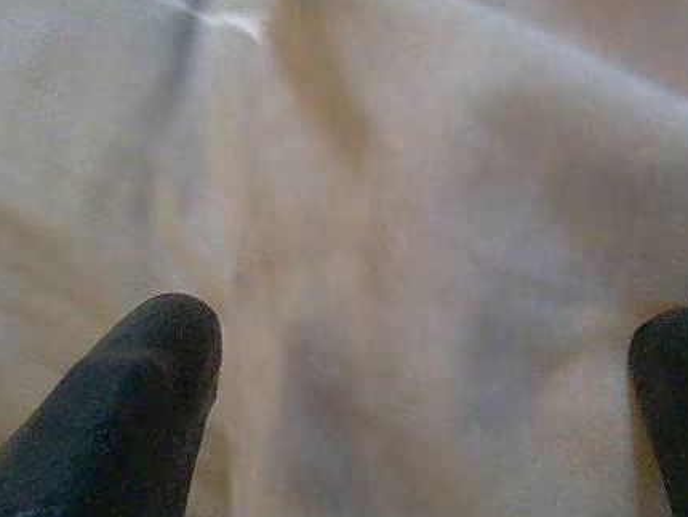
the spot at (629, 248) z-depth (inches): 3.9
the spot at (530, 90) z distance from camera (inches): 3.9
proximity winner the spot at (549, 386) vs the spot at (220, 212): spot at (549, 386)
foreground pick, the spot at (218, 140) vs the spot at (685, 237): spot at (685, 237)
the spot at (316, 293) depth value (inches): 5.3
